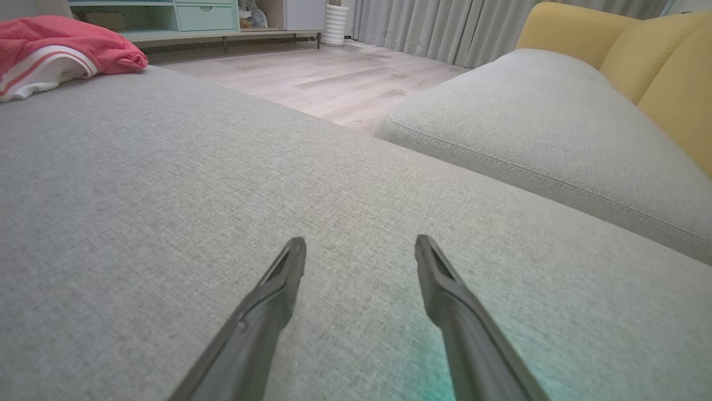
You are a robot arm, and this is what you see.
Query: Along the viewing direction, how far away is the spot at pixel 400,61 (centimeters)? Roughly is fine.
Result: 274 centimeters
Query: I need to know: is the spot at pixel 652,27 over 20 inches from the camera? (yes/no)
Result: yes
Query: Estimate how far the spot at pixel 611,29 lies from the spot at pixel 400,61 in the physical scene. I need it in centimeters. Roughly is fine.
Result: 165 centimeters
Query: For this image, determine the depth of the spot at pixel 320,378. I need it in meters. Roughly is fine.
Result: 0.09 meters
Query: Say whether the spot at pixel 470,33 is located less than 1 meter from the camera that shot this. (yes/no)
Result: no
